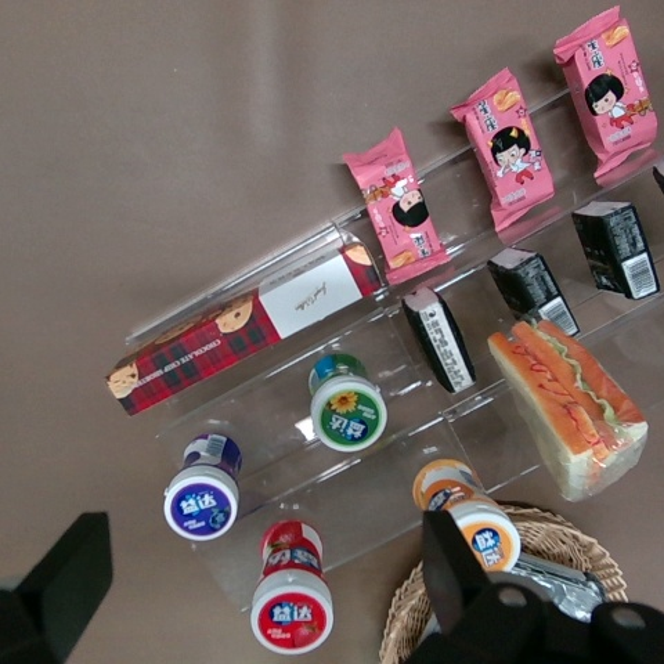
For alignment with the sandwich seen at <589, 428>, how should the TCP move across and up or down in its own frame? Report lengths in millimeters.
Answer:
right: 177 mm, down: 23 mm
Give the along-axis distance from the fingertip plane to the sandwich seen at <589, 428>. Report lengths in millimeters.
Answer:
157 mm
